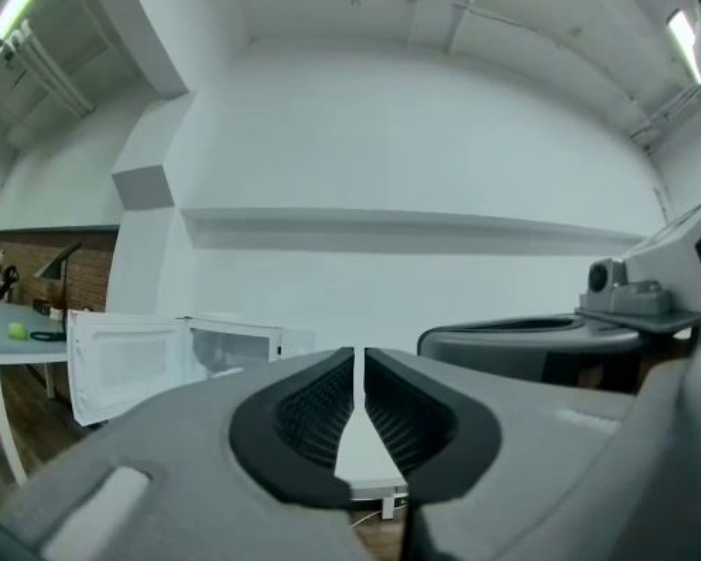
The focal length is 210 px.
From the camera, how far is pixel (x=438, y=322) (centimetres)? No need to be exact. 97
How far off is pixel (x=327, y=117) from whoever took this picture (centimetres)? No need to be exact. 92
How far off is pixel (x=534, y=146) from whoever took this picture (centimetres)? No need to be exact. 95
Depth of pixel (x=427, y=262) from the viewer (centimetres)? No need to be exact. 100
Is pixel (x=534, y=272) nearer than 46 cm to the camera or not? Answer yes or no. no
